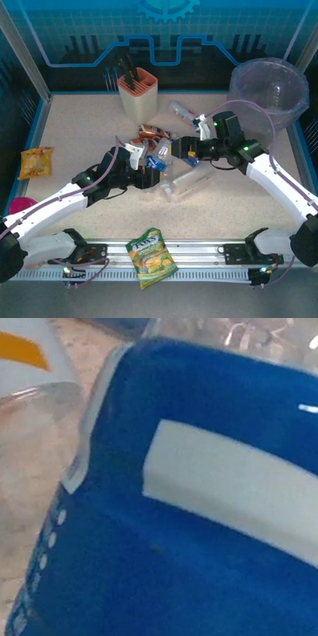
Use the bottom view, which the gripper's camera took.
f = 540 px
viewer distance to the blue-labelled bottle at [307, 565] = 4.7 cm
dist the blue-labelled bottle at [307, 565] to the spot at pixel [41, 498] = 22.2 cm
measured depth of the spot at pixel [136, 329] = 28.4 cm
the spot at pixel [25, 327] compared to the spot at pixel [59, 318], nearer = the spot at pixel [25, 327]
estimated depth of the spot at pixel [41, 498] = 25.8 cm
